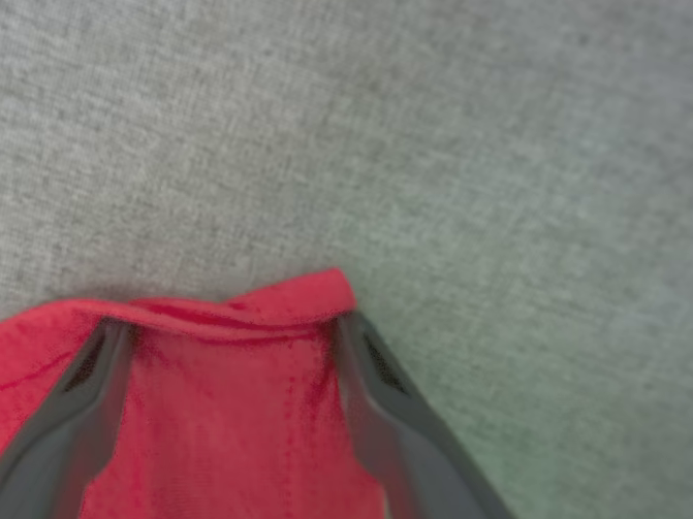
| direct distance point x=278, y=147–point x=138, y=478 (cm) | 8.0 |
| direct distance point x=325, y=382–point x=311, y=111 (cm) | 5.6 |
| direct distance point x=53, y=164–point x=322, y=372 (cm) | 7.3 |
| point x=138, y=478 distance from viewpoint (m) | 0.106 |
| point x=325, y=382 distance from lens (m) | 0.110 |
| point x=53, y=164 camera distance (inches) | 3.8 |
